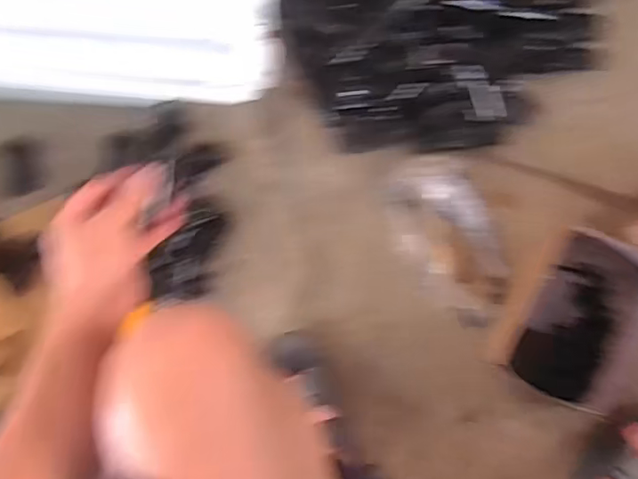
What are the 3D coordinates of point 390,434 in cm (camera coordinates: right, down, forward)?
(9.4, 25.6, 71.1)

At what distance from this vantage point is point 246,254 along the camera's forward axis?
77.0 centimetres

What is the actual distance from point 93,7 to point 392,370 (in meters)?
0.603

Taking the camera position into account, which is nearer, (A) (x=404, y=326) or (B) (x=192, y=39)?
(B) (x=192, y=39)

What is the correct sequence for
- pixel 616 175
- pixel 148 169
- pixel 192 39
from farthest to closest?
1. pixel 616 175
2. pixel 192 39
3. pixel 148 169

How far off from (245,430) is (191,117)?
0.544 metres

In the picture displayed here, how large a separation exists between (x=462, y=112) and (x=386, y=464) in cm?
48.1

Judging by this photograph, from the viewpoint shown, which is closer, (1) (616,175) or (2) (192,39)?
(2) (192,39)

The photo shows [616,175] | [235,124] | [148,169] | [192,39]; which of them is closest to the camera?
[148,169]

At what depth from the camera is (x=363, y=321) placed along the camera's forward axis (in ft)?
2.407

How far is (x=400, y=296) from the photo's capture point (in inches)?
28.57

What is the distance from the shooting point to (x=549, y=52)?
2.389ft

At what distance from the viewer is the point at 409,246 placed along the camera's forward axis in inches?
28.59

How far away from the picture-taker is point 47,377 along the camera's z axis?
40.5cm

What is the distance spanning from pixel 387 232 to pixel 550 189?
232 mm

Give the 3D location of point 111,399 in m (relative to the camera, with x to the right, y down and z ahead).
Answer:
(-0.131, 0.101, 0.348)

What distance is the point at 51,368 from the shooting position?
40.9 centimetres

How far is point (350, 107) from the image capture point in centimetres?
74.6

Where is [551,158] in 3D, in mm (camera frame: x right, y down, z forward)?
(318, -111, 736)

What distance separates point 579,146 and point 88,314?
63.2 cm

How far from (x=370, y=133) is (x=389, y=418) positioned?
0.383 meters

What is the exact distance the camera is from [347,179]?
2.496 feet
